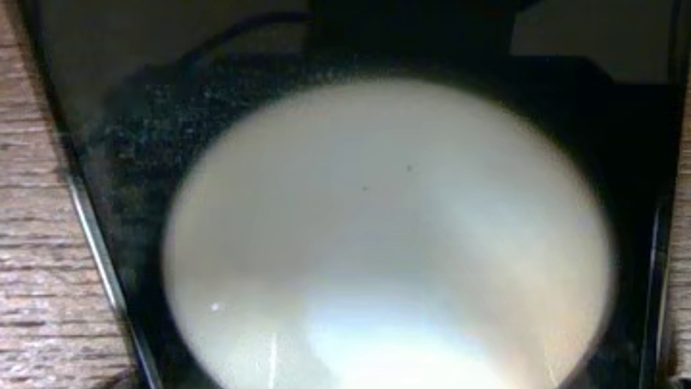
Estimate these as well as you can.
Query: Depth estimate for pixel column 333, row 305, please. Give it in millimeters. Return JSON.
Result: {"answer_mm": 84}
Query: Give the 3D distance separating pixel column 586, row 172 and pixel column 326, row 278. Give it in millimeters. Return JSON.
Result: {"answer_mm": 36}
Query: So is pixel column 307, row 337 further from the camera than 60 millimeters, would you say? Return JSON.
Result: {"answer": true}
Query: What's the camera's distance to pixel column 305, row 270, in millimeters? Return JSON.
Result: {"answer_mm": 82}
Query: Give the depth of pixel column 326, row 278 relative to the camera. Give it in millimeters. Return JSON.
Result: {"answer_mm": 82}
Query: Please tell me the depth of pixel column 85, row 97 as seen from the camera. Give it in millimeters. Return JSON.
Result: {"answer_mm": 79}
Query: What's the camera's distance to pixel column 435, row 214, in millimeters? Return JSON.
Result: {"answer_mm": 77}
